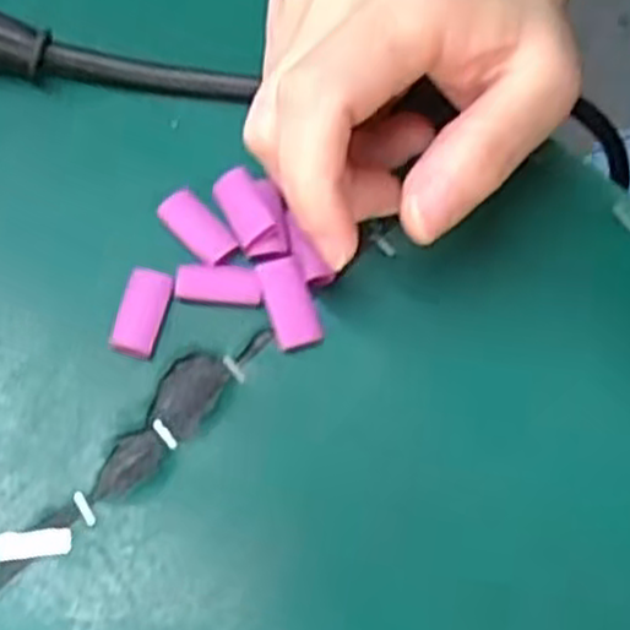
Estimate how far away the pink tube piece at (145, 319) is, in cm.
28.0
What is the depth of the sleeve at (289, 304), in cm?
28.2
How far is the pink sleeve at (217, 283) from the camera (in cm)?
28.4
